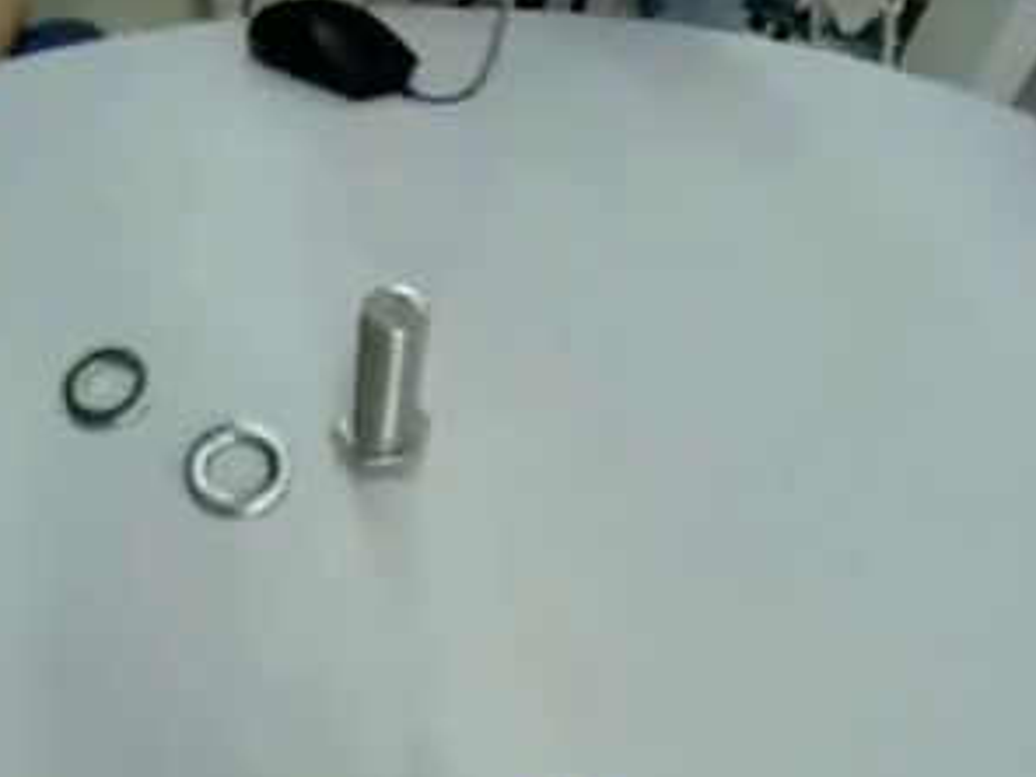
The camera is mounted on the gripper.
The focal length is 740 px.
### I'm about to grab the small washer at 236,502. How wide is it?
35 millimeters.

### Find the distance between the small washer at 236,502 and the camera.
237 millimeters.

